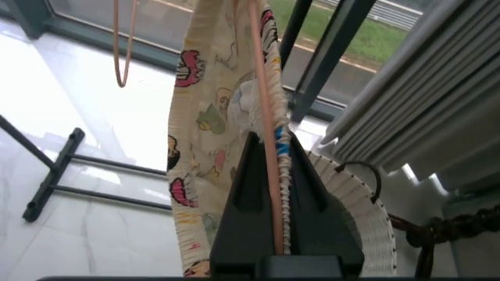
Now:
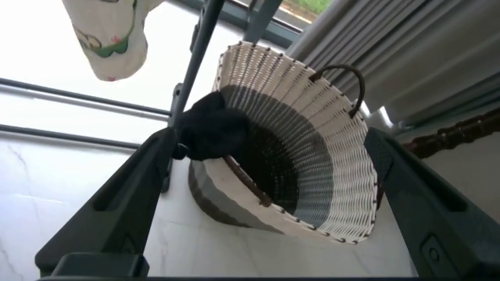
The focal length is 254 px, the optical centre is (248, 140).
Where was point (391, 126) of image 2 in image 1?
[445, 193]
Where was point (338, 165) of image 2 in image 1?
[367, 260]
